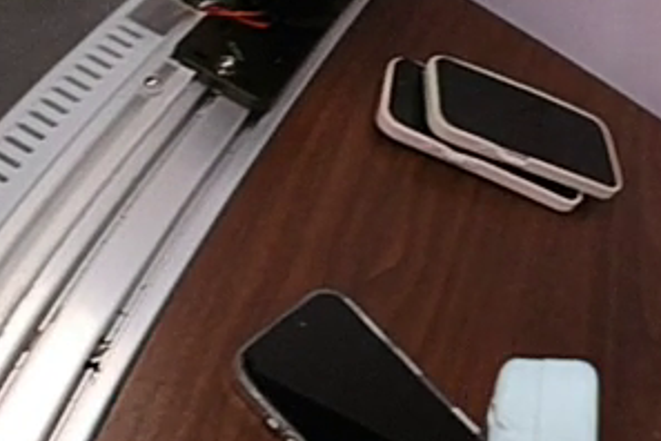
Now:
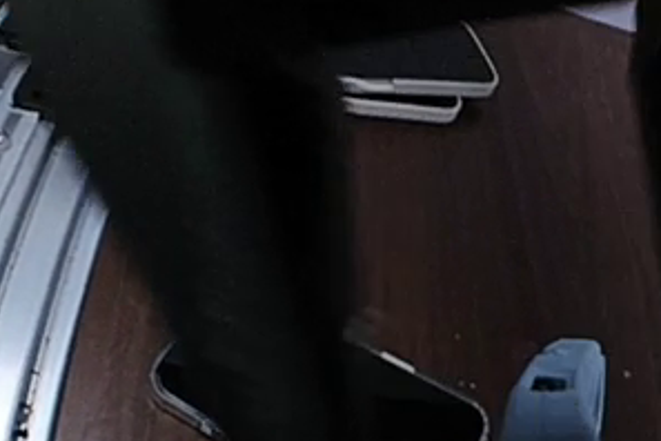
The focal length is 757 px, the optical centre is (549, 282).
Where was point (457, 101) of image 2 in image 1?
[578, 195]
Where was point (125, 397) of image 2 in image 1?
[205, 368]
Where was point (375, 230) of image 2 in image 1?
[474, 291]
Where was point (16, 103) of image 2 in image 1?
[176, 55]
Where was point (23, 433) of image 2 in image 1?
[94, 366]
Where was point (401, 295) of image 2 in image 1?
[482, 359]
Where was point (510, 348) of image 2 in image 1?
hidden
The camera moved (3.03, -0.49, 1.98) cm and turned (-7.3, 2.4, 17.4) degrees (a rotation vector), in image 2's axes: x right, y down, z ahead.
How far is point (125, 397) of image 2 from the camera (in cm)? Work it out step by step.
In image 1: (205, 368)
Lens distortion: too large to triangulate
Depth by eye ≈ 29.3 cm
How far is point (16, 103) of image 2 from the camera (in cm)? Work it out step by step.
In image 1: (176, 55)
Lens distortion: too large to triangulate
Depth by eye ≈ 34.7 cm
